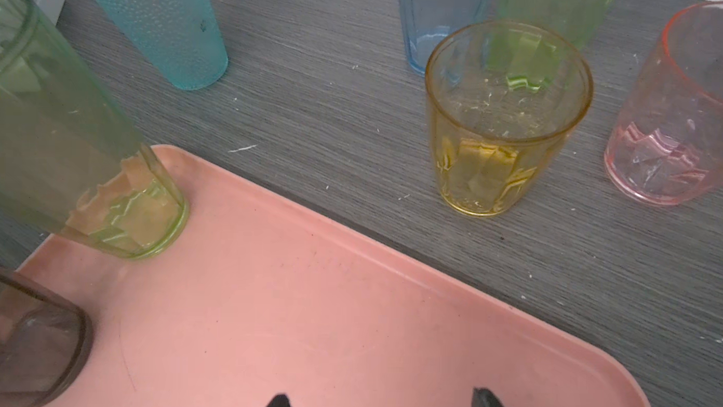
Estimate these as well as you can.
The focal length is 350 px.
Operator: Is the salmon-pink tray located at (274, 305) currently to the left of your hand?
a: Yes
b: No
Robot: a
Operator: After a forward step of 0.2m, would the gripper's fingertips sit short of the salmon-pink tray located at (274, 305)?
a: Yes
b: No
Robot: b
